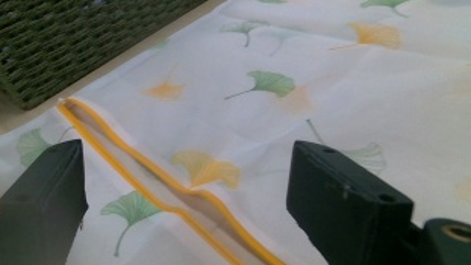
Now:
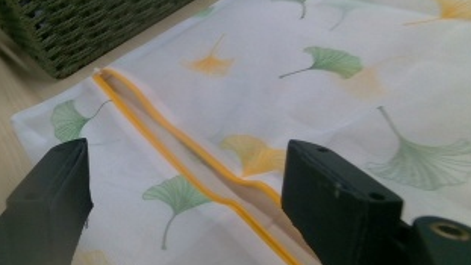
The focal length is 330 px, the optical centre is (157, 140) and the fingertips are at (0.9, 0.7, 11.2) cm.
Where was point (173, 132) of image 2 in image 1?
[130, 152]
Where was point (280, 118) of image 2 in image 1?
[225, 134]
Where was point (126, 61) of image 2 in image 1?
[88, 90]
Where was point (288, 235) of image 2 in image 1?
[231, 237]
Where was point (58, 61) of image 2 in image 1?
[25, 93]
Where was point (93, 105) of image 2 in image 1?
[57, 132]
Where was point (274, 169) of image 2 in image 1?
[218, 179]
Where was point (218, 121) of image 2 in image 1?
[170, 140]
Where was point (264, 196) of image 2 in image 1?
[209, 203]
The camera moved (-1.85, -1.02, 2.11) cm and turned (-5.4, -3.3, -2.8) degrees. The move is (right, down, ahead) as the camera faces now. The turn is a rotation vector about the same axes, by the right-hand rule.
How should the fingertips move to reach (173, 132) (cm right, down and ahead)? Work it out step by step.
Match in image 1: (130, 152)
Lens distortion: small
With the camera's turn undone = (130, 152) rotated by (5.4, 3.3, 2.8) degrees = (149, 120)
Parallax in x = 149 - 173 = -24 px
Pixels from centre = 149 - 157 = -8 px
Depth = (focal length * move right - pixels from centre * move ahead) / parallax = (330 * (-1.85) - (-8) * 2.11) / (-24) = (-610.5 - (-16.88)) / (-24) = -593.62 / (-24) = 24.7 cm
Right of the camera = (x - centre x) * depth / focal length = (173 - 157) * 24.7 / 330 = 1.2 cm
Down from the camera = (y - centre y) * depth / focal length = (132 - 140) * 24.7 / 330 = -0.6 cm
From the fingertips = (right, down, depth) - fingertips = (1.2, -0.6, 24.7) - (0.9, 0.7, 11.2) = (0.3, -1.3, 13.5) cm
Is that point where the fingertips would close? no
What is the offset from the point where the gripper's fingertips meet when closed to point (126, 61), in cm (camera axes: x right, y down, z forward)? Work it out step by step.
Match in image 1: (88, 90)
Lens distortion: small
With the camera's turn undone = (88, 90) rotated by (5.4, 3.3, 2.8) degrees = (110, 55)
Parallax in x = 110 - 126 = -16 px
Pixels from centre = 110 - 157 = -47 px
Depth = (focal length * move right - pixels from centre * move ahead) / parallax = (330 * (-1.85) - (-47) * 2.11) / (-16) = (-610.5 - (-99.17)) / (-16) = -511.33 / (-16) = 32.0 cm
Right of the camera = (x - centre x) * depth / focal length = (126 - 157) * 32.0 / 330 = -3.0 cm
Down from the camera = (y - centre y) * depth / focal length = (61 - 140) * 32.0 / 330 = -7.7 cm
From the fingertips = (right, down, depth) - fingertips = (-3.0, -7.7, 32.0) - (0.9, 0.7, 11.2) = (-3.9, -8.4, 20.8) cm
Is that point where the fingertips would close? no
